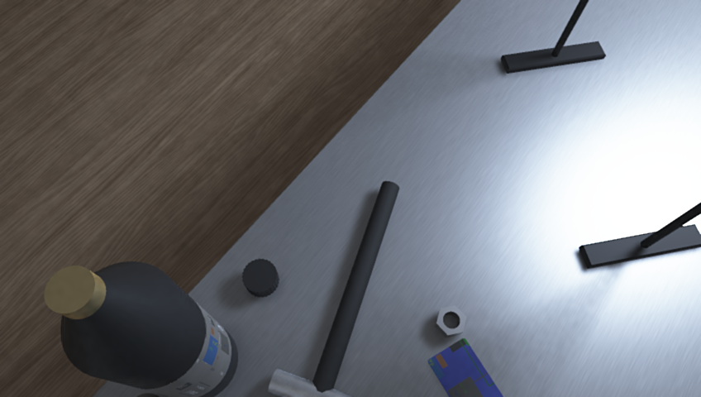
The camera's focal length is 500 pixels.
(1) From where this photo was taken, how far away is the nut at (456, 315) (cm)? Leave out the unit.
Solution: 60.2
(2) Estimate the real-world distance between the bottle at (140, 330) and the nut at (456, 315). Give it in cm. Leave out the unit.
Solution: 37.5
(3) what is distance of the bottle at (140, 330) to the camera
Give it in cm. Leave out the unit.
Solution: 34.8
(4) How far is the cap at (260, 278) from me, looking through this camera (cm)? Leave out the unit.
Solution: 60.6
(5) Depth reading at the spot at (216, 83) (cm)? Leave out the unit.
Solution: 166.3
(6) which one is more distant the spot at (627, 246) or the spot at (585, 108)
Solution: spot at (585, 108)
